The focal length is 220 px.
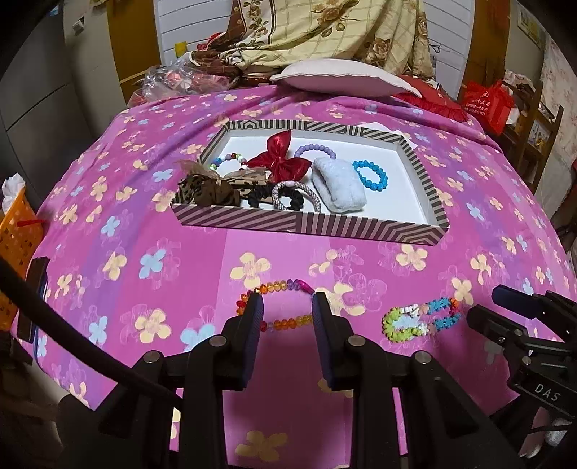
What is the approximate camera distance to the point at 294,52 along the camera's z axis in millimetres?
690

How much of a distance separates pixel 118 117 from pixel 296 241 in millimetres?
793

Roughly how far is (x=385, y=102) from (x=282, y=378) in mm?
713

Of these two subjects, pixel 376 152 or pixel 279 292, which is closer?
pixel 279 292

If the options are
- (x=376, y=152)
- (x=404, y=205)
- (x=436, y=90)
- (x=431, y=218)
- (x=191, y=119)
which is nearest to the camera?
(x=431, y=218)

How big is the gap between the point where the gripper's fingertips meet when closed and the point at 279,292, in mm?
80

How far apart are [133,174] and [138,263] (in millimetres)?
205

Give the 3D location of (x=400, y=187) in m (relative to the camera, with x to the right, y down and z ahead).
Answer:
(0.172, -0.085, 0.303)

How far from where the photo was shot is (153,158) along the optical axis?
34.0cm

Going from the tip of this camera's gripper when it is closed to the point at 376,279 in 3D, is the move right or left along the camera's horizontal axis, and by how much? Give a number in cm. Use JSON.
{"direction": "right", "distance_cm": 9.1}

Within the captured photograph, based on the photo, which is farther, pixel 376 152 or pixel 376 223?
pixel 376 152

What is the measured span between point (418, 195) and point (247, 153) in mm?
284

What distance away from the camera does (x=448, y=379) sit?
0.049 m

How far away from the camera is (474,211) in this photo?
0.283 metres

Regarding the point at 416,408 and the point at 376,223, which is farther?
the point at 376,223

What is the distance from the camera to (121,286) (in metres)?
0.205

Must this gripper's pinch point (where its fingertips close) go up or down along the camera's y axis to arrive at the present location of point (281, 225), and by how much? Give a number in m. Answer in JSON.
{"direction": "up", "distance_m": 0.053}

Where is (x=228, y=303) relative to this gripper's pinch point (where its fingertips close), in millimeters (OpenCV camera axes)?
(-58, 24, 72)

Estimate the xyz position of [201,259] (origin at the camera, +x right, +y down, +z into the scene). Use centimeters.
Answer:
(-9.6, 1.9, 23.1)

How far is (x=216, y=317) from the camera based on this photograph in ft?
0.634

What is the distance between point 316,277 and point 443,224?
0.560 ft

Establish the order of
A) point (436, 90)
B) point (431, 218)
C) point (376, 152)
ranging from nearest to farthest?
point (431, 218) → point (376, 152) → point (436, 90)

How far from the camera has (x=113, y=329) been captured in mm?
174

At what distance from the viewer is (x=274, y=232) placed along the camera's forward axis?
253mm

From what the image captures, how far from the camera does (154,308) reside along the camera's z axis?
194 millimetres

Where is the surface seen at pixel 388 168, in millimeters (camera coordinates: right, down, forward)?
(166, -124, 330)

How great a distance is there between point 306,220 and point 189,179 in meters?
0.155
